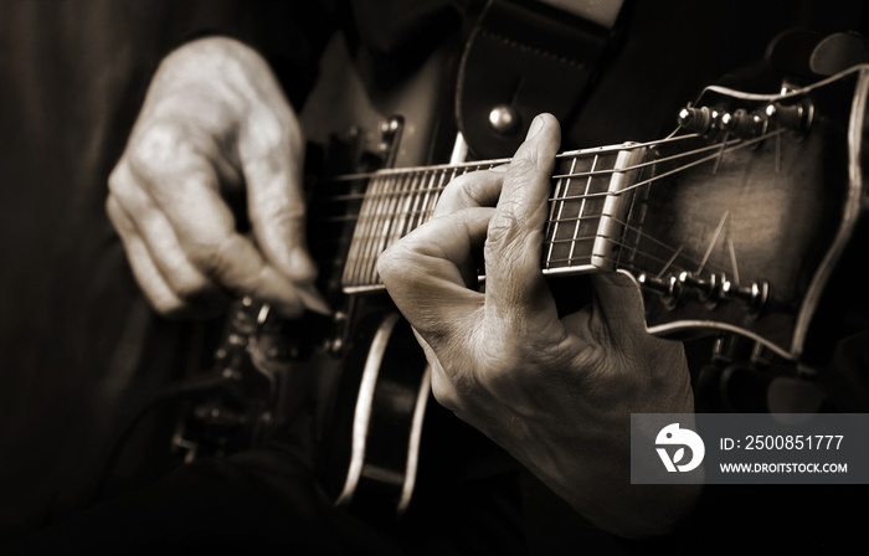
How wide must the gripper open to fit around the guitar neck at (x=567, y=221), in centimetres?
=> Looks like 5.2 centimetres.
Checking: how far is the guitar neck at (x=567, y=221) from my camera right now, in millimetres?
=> Its depth is about 601 millimetres.
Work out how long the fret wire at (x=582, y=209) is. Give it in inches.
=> Roughly 1.9 inches.
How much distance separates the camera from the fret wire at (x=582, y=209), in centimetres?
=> 59.6 centimetres, roughly.
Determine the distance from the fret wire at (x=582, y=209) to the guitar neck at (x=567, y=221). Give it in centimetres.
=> Roughly 0.9 centimetres.
